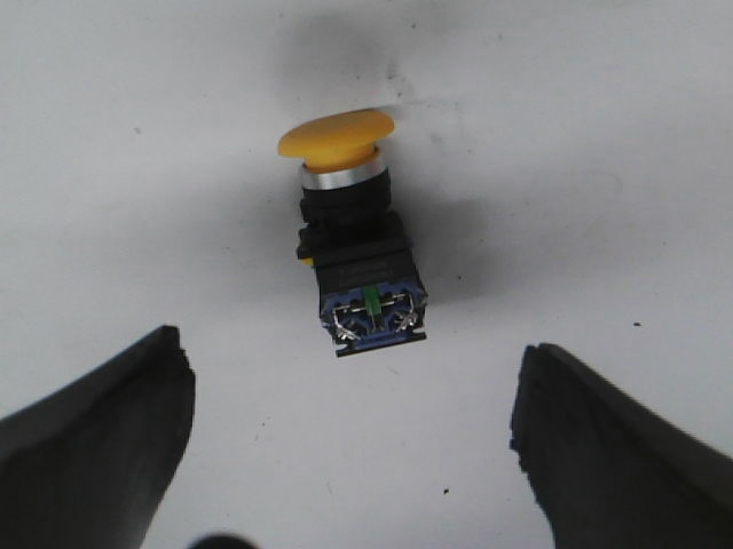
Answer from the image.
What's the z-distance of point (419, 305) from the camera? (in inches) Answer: 7.5
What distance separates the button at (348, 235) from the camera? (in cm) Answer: 18.4
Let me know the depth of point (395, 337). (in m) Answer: 0.194
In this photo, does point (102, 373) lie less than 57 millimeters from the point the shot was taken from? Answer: no
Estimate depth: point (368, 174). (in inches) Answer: 7.0
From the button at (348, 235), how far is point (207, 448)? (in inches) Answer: 4.5
